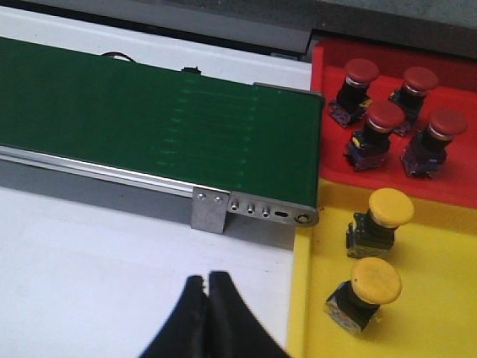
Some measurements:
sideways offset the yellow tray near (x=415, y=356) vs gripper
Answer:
Right 17.8 cm
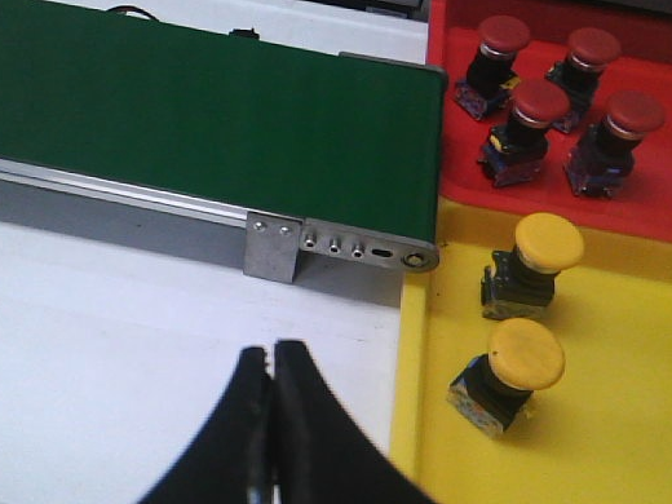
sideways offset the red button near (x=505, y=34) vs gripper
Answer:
Right 16.8 cm
